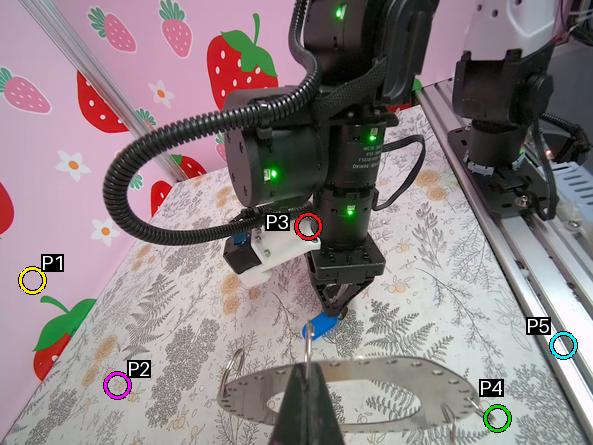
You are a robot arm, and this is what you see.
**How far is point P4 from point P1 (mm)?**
about 720mm

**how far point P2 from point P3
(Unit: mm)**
about 375mm

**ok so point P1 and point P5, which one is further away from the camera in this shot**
point P1

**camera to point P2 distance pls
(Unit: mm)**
about 367mm

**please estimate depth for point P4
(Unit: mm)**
about 191mm

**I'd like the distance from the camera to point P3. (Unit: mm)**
about 235mm

